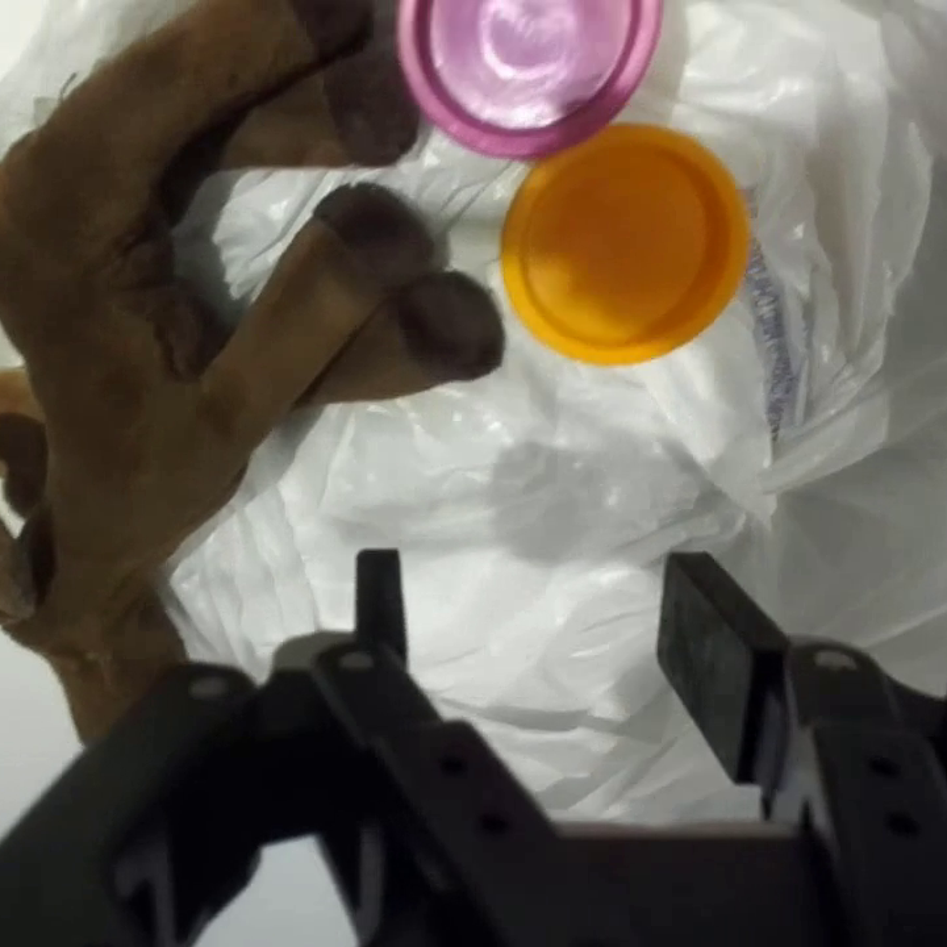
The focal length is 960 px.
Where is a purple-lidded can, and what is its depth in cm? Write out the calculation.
Position in the image: (522, 67)
Edges: (408, 79), (639, 79)
Size in pixels = 639 - 408 = 231 px
Actual size ~ 4.6 cm
Depth = focal length * actual size / size in pixels = 960 * 4.6 / 231 = 19.1 cm
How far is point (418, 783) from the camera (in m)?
0.093
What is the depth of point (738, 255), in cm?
20.4
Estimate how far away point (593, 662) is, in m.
0.309
